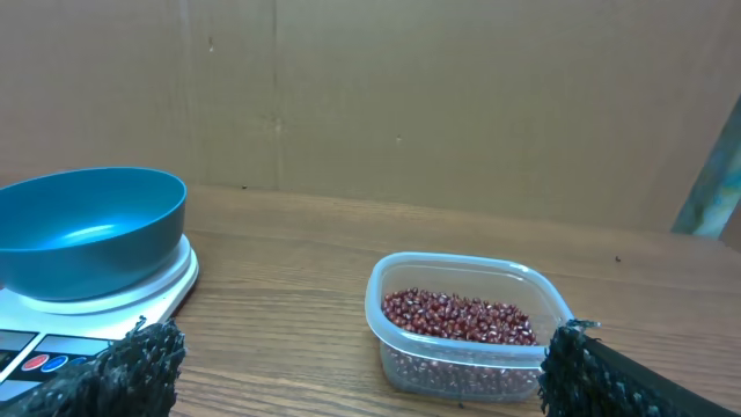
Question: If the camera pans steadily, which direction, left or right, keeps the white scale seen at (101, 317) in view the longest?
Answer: Left.

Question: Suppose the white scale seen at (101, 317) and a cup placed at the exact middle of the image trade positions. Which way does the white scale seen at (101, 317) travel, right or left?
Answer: Right.

